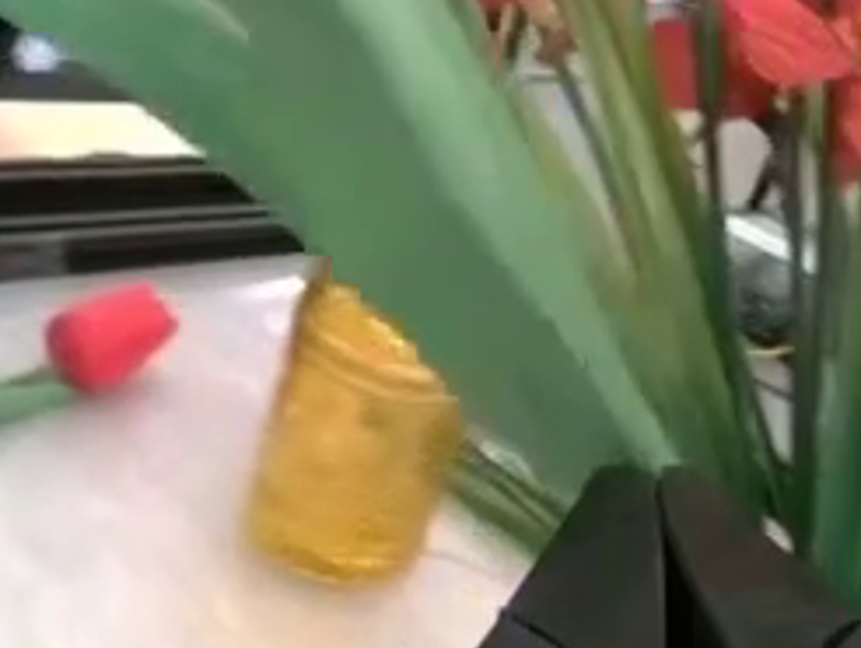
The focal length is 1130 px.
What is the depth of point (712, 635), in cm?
7.5
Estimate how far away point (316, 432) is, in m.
0.35
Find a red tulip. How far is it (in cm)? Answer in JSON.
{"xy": [106, 338], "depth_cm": 40.5}
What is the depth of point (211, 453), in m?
0.41
